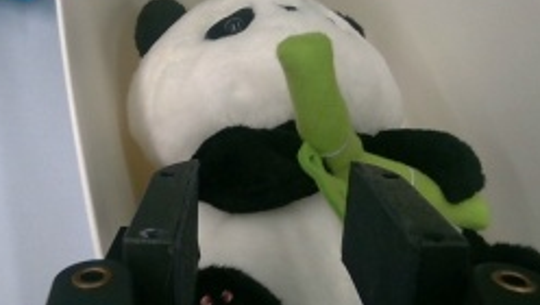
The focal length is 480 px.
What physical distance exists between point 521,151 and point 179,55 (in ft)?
0.525

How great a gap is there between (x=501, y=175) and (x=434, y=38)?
0.078 meters

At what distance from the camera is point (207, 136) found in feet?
0.654

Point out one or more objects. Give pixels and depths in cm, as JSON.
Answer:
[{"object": "green bamboo stalk", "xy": [321, 107], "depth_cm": 15.3}]

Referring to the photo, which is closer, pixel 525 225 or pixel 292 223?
pixel 292 223

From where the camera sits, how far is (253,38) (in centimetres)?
20.1

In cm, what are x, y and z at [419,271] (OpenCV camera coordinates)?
(2.2, 1.8, 7.2)

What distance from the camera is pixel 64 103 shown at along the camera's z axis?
1.029 feet

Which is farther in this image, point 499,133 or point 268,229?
point 499,133

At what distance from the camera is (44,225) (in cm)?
28.1

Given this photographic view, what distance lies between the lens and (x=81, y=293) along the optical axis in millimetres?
62

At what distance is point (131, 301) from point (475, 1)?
21.7 cm

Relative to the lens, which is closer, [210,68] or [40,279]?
[210,68]

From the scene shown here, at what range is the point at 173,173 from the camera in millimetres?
99

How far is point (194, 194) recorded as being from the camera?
95 millimetres

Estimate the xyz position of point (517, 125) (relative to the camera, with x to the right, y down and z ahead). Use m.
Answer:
(0.110, -0.012, 0.223)

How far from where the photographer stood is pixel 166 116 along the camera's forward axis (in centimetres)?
20.5

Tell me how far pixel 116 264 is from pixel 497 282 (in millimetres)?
55
